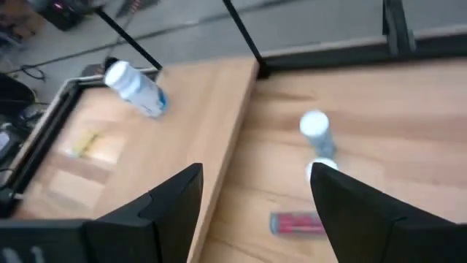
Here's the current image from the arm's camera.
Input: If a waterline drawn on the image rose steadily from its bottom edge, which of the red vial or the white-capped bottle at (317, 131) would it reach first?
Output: The red vial.
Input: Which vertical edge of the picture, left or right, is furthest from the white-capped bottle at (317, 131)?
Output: Left.
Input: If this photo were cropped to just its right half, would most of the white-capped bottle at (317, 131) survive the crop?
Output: Yes.
